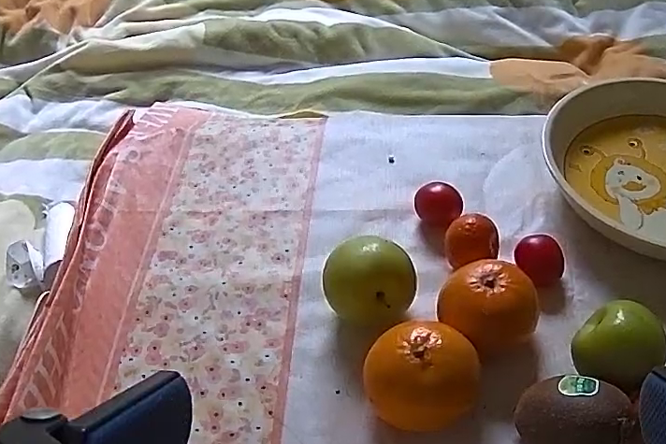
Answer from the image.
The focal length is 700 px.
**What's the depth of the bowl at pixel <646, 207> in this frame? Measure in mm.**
486mm

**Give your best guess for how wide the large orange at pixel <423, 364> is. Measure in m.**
0.060m

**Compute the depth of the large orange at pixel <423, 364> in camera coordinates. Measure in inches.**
13.6in

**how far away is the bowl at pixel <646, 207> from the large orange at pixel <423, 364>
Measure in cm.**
22.9cm

